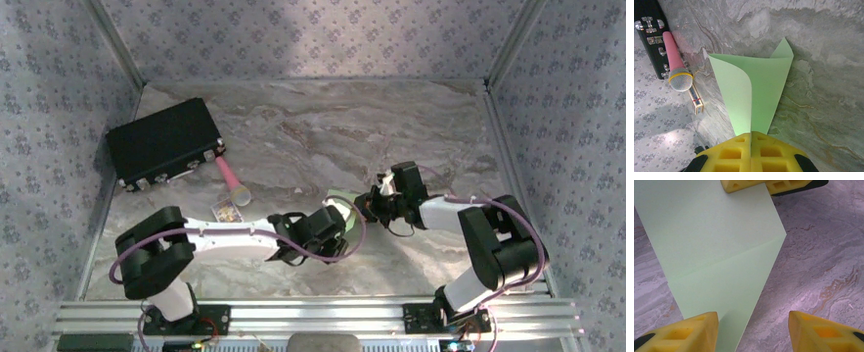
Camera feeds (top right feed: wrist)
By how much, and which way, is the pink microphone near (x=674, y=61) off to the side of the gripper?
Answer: Left 18.0 cm.
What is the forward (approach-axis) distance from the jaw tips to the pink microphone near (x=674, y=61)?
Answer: About 26.0 cm.
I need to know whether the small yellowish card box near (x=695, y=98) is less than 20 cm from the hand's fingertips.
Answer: Nope.
